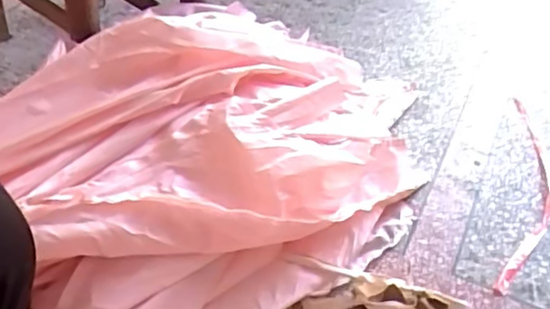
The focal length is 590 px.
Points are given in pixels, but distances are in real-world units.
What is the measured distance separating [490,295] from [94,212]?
19.86 inches

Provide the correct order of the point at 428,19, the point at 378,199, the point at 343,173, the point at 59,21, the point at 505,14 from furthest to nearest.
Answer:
1. the point at 505,14
2. the point at 428,19
3. the point at 59,21
4. the point at 378,199
5. the point at 343,173

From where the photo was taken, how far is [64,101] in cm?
65.6

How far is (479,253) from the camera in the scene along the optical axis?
2.645 feet

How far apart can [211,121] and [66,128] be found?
156 mm

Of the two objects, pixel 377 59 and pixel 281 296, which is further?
pixel 377 59

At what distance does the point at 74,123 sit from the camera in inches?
25.23

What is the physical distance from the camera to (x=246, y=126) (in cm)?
67.9

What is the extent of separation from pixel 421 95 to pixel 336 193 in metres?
0.391

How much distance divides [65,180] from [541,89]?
0.894m

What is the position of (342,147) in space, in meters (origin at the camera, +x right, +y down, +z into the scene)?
(0.089, -0.009, 0.776)

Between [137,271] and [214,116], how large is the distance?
190 millimetres

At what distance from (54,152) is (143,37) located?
17.2 cm

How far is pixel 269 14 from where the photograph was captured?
121.5cm

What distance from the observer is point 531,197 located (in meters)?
0.894

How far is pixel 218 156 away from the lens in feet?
2.147

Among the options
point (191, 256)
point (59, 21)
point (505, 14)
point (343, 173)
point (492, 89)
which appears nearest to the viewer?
point (191, 256)

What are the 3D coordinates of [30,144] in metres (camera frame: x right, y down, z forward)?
(-0.259, -0.010, 0.622)

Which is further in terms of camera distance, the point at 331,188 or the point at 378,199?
the point at 378,199

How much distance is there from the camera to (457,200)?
0.880 meters

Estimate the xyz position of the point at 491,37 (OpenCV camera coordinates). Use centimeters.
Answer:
(46.0, -24.8, 124.8)

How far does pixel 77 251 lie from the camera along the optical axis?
59.1cm

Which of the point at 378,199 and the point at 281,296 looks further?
the point at 378,199
